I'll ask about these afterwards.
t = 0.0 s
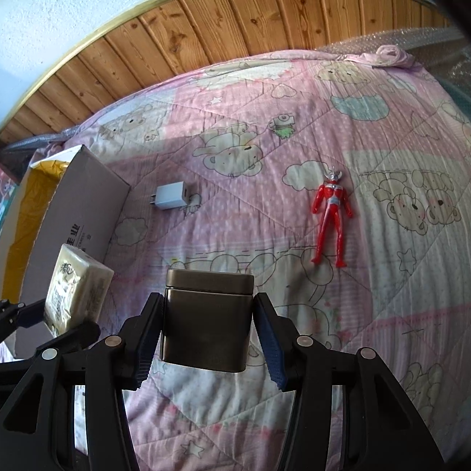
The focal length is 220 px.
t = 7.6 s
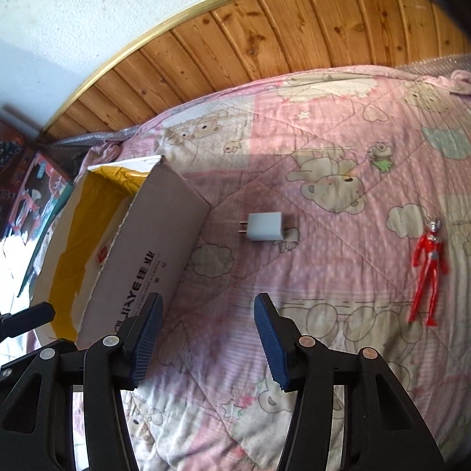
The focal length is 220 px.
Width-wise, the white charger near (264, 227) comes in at 1.3 inches.
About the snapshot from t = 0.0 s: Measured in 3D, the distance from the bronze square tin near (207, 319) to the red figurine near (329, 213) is 7.2 inches.
